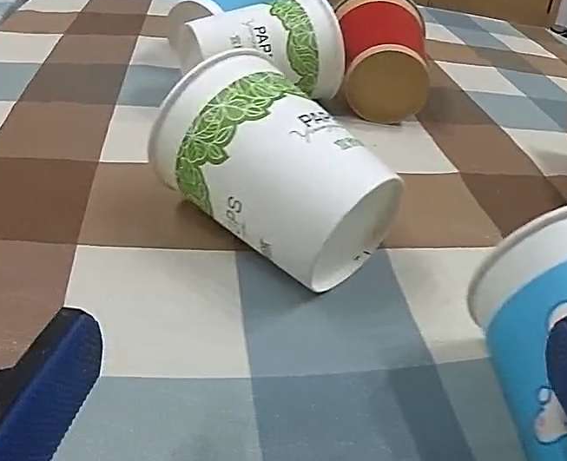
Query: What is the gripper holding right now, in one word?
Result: Nothing
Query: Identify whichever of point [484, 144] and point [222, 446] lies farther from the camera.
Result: point [484, 144]
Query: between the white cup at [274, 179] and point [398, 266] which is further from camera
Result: point [398, 266]
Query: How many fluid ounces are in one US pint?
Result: 16 fluid ounces
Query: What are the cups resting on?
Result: A checkered cloth
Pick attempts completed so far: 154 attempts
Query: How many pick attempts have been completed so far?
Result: 154 pick attempts have been completed so far.
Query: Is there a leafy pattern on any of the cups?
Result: Yes, there is
